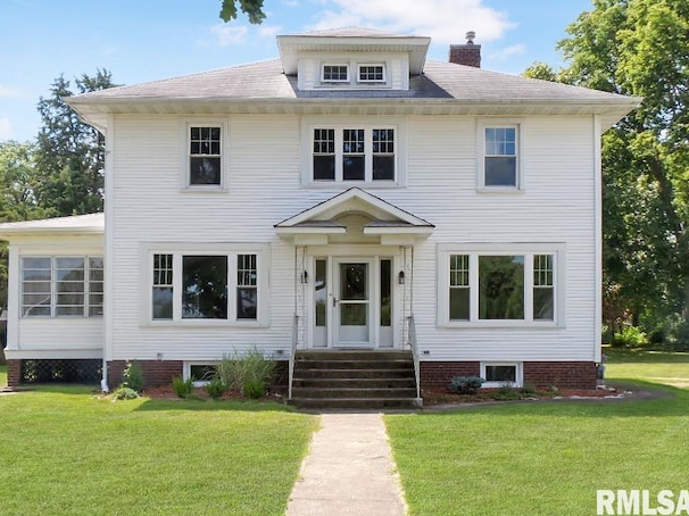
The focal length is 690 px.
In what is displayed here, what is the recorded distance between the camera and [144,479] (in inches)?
290

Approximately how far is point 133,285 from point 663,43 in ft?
81.9

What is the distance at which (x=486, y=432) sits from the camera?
10.0 m

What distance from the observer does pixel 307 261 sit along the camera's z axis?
50.3 ft

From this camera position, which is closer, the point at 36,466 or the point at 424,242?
the point at 36,466

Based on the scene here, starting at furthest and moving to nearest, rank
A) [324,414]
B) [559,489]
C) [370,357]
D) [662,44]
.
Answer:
[662,44] > [370,357] > [324,414] > [559,489]

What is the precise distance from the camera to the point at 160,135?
15.2 m

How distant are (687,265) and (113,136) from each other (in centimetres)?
2573

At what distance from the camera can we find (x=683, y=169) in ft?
105

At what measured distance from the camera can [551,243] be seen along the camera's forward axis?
15.3 meters

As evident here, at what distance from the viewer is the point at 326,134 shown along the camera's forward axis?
15.4m

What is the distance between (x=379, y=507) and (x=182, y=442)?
140 inches

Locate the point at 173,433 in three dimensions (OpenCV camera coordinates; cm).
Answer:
(-243, 249, 982)

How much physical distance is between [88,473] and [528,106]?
1141cm

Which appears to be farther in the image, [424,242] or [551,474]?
[424,242]

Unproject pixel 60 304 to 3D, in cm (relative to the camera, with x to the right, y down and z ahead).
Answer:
(-670, 109, 1632)

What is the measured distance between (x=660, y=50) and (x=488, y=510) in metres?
28.2

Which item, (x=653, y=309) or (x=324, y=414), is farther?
(x=653, y=309)

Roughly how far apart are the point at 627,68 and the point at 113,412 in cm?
2737

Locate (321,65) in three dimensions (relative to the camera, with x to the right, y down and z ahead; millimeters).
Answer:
(-538, -4451, 15937)

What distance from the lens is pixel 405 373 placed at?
1382 cm

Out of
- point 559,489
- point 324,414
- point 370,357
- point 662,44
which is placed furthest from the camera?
point 662,44

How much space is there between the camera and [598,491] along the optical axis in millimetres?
6978
